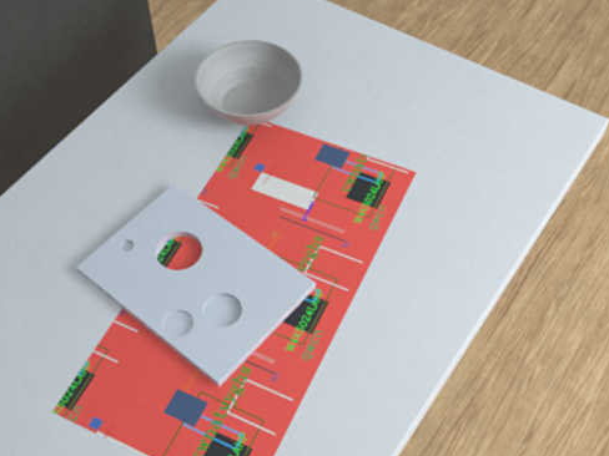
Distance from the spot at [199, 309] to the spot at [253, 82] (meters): 0.347
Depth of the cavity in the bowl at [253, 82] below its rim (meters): 0.046
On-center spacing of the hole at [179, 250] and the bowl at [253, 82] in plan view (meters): 0.243
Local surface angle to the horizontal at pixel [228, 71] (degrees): 53
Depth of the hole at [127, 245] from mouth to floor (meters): 0.005
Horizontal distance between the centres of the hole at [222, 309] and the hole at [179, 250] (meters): 0.092
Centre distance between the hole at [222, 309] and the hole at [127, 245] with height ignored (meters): 0.139
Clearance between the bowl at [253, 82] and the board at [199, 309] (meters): 0.101
